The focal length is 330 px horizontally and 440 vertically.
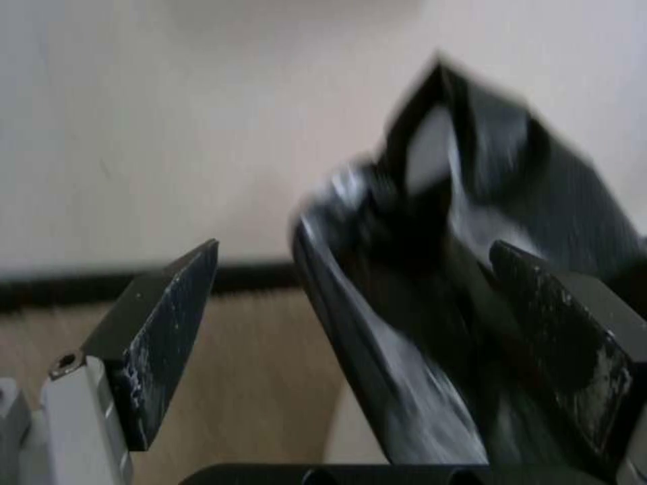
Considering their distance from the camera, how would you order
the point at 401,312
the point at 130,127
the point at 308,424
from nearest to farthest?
the point at 401,312 < the point at 130,127 < the point at 308,424

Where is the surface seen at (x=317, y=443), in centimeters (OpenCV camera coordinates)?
(-0.7, 18.8, 41.6)

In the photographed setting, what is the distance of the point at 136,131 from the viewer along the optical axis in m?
0.343

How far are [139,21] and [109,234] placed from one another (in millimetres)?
204

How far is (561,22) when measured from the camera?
0.421 m

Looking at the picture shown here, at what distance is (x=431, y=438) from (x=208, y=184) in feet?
1.148

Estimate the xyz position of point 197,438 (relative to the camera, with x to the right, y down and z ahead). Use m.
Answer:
(-0.147, 0.171, 0.386)

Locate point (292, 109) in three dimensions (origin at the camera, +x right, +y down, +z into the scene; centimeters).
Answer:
(-3.5, -11.9, 38.4)

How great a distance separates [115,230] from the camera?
0.402 metres

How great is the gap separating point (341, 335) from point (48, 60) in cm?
32.1

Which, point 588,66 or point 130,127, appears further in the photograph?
point 588,66

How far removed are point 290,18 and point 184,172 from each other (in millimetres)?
178

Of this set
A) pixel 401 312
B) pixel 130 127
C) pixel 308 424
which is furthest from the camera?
pixel 308 424

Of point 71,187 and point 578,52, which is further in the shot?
point 578,52

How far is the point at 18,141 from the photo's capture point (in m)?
0.312

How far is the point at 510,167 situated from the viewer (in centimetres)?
14.2

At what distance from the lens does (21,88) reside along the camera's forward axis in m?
0.290

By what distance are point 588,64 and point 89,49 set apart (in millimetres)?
629

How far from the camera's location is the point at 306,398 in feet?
1.457

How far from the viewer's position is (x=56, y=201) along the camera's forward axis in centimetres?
35.7

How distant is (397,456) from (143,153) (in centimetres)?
34.8

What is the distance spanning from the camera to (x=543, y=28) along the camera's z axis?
0.418 m

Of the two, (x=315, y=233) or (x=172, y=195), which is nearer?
(x=315, y=233)
